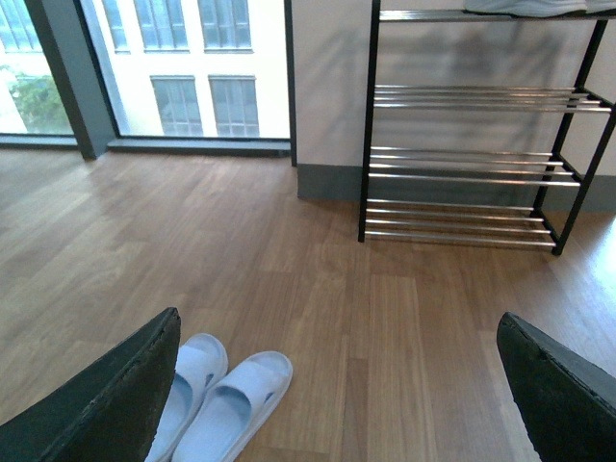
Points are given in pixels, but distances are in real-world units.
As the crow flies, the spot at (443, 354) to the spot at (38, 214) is 1.285m.
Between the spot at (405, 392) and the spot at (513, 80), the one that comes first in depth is the spot at (405, 392).
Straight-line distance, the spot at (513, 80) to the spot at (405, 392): 0.753m.
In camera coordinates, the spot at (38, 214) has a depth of 1.241m.
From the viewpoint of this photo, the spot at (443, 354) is 0.716m away.
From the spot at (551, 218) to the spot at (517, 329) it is 1.155m.
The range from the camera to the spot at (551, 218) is 1.059m.
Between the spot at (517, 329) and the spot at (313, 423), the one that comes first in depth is the spot at (517, 329).
